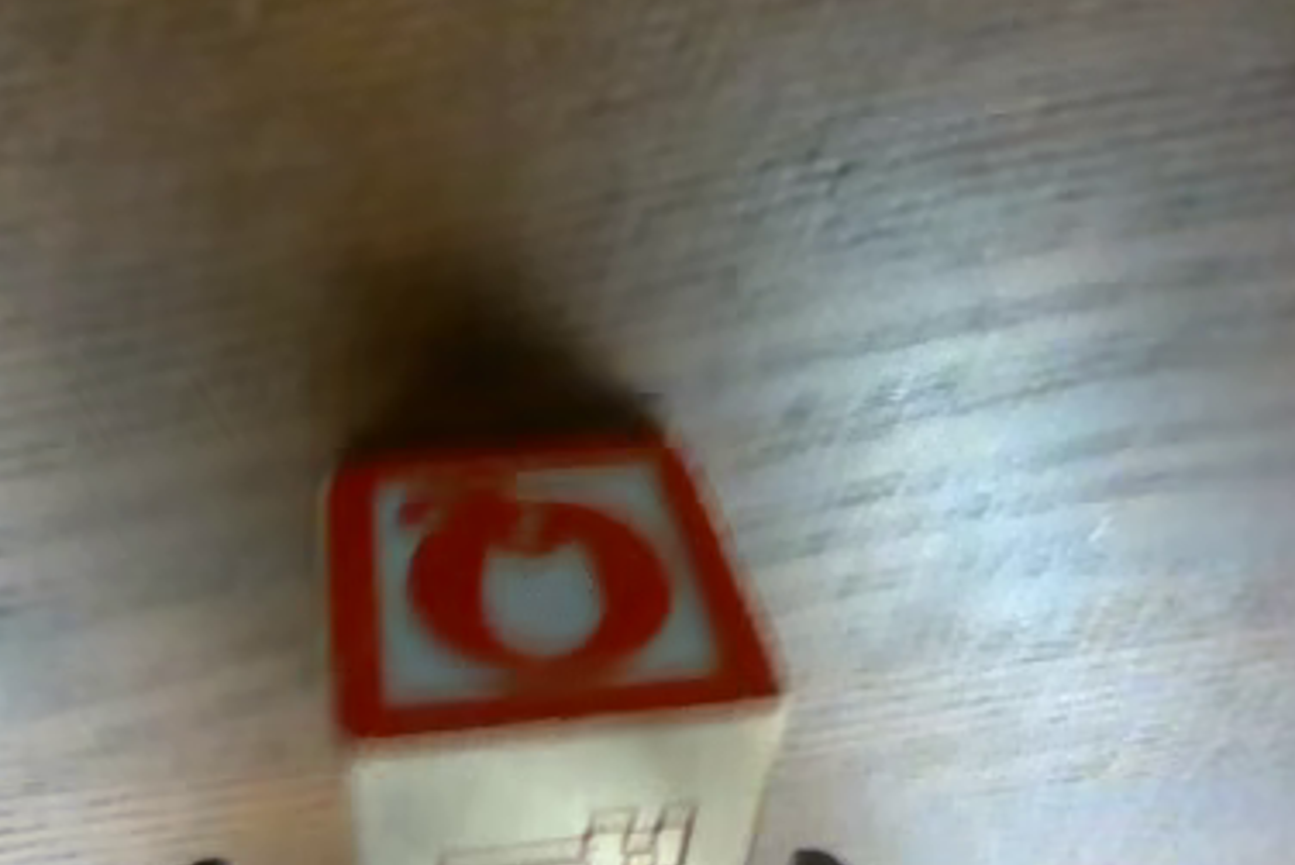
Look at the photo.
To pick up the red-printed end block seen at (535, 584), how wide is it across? It measures about 2.8 cm.
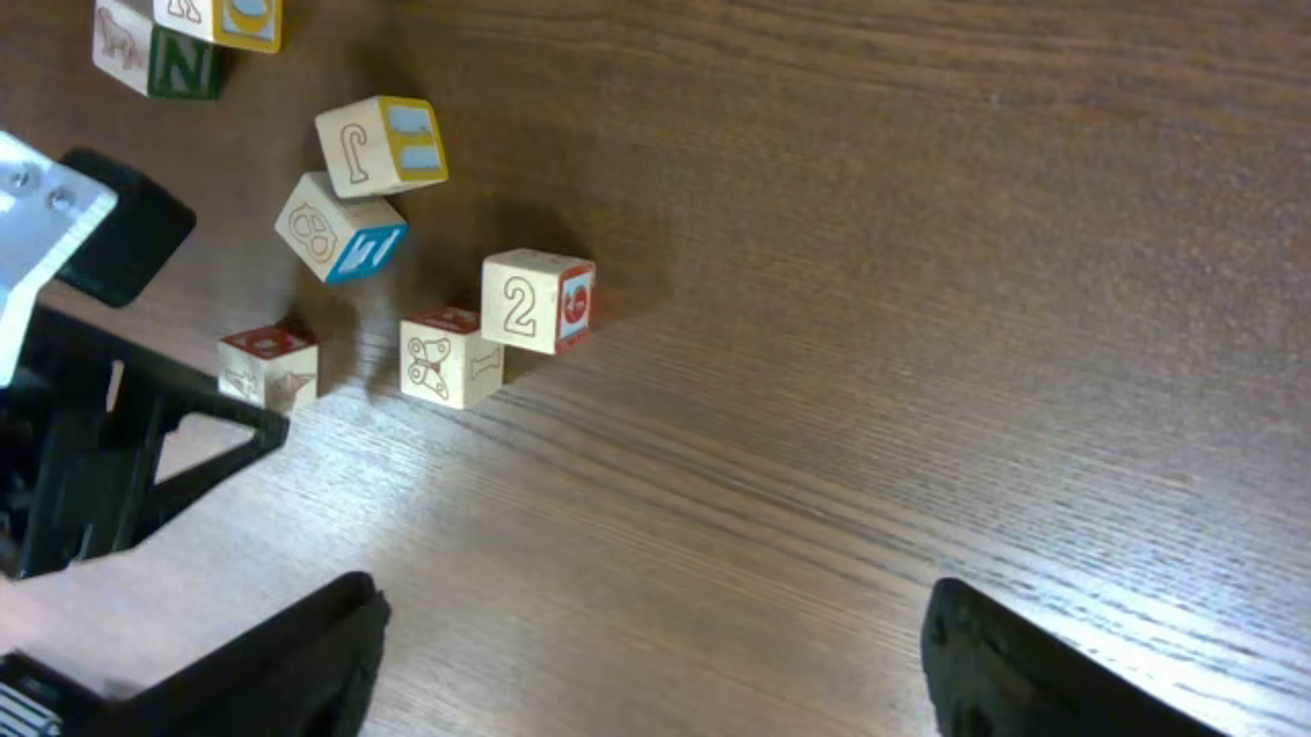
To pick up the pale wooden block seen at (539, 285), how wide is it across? It measures about 3.9 cm.
